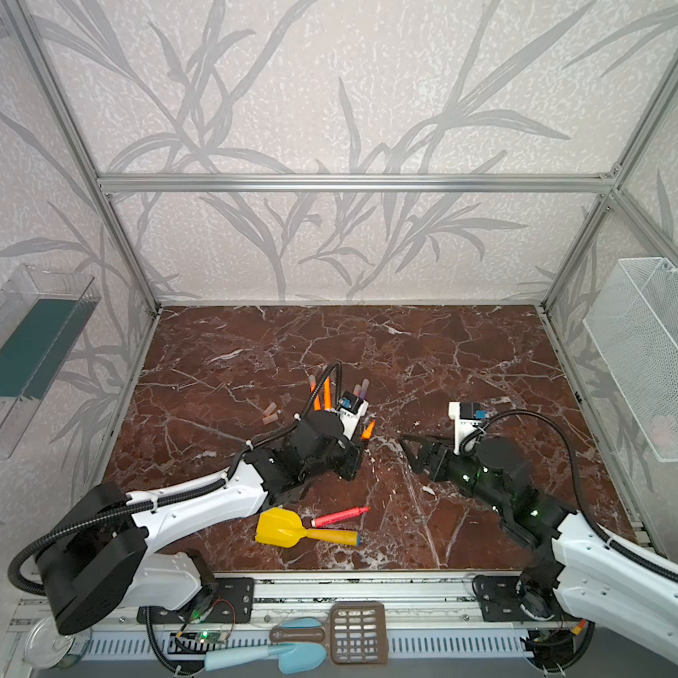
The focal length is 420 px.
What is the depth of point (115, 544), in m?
0.416
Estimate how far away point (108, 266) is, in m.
1.053
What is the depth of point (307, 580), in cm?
78.7
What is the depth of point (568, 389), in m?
1.061
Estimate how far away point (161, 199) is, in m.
1.015
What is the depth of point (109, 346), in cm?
107.0
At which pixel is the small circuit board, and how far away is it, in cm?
(211, 633), 72.2 cm
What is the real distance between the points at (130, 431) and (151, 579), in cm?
51.8
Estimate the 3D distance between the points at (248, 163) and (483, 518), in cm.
92.3
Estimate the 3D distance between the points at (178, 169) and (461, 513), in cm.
97.8
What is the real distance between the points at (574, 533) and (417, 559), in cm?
33.1
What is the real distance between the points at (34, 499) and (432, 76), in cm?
112.8
